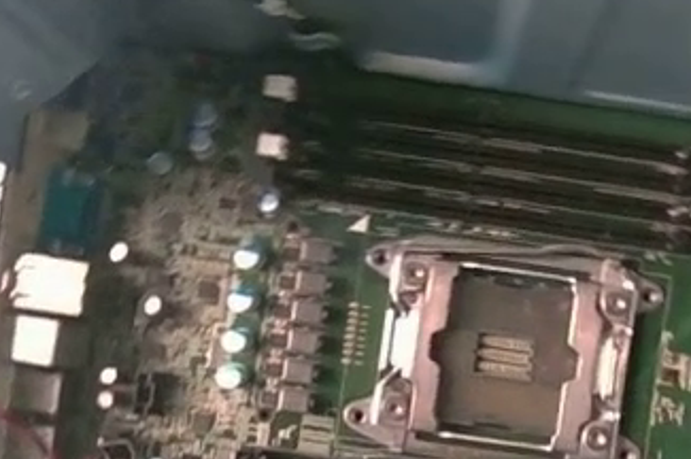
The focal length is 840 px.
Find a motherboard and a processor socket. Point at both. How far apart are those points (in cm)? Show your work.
Motherboard: pixel (458, 366), depth ≈ 29.4 cm
Processor socket: pixel (504, 345), depth ≈ 29.5 cm
Difference across the image ≈ 1.8 cm
Depth difference = 29.5 - 29.4 = 0.1 cm
Total distance = sqrt(difference across the image^2 + depth difference^2) = sqrt(1.8^2 + 0.1^2) = 1.8 cm
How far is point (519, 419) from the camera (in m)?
0.293
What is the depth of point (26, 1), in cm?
21.1
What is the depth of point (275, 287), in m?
0.298
